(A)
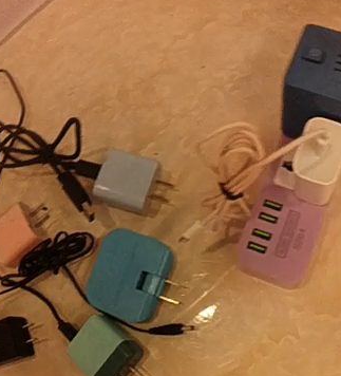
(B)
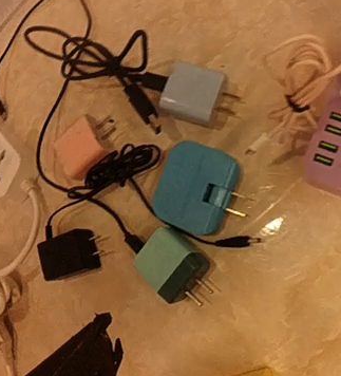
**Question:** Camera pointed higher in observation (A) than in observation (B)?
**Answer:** yes

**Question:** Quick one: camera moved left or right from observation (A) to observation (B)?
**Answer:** left

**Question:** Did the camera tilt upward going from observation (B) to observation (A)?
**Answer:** yes

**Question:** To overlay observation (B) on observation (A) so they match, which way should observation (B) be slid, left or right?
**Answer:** left

